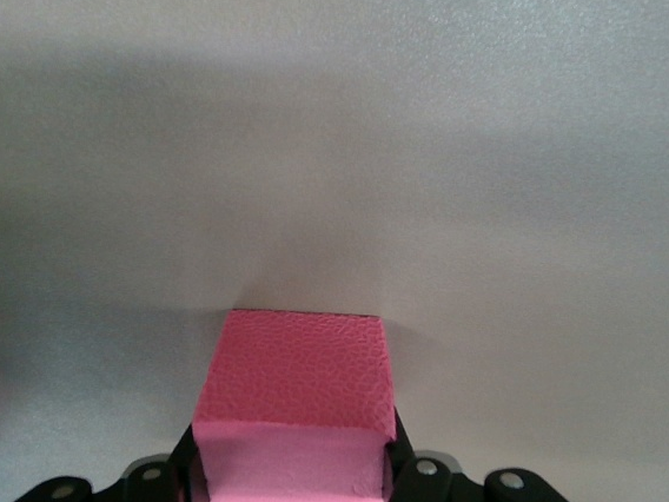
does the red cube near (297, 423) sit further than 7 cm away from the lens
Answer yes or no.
Yes.
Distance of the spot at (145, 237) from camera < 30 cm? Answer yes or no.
Yes.
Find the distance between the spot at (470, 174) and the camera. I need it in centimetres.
15.6 cm.
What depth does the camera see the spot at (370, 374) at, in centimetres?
14.3 cm.
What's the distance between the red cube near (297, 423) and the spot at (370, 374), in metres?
0.031 m.
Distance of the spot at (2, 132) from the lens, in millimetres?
145 mm.
